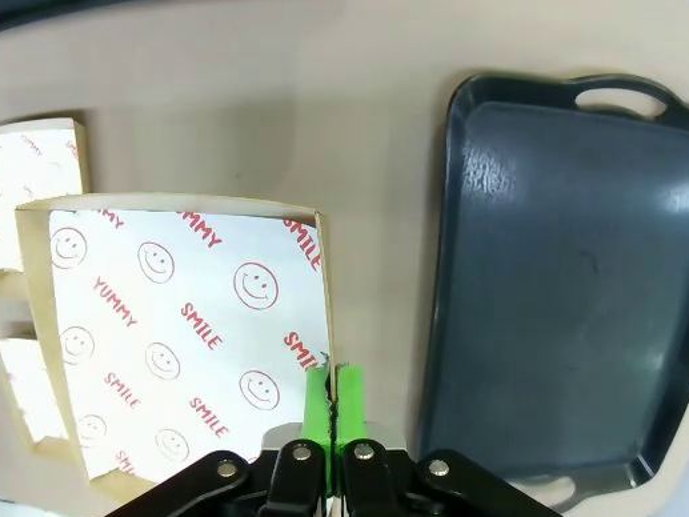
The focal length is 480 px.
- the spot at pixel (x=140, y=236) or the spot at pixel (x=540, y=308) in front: The spot at pixel (x=140, y=236).
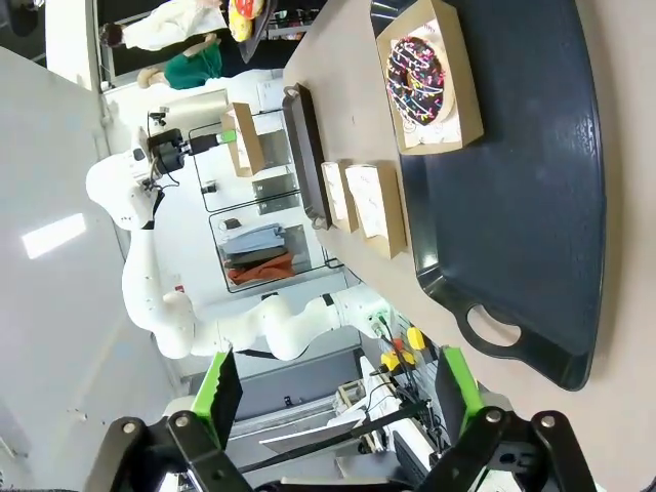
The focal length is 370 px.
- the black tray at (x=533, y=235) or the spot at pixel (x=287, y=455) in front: The black tray at (x=533, y=235).
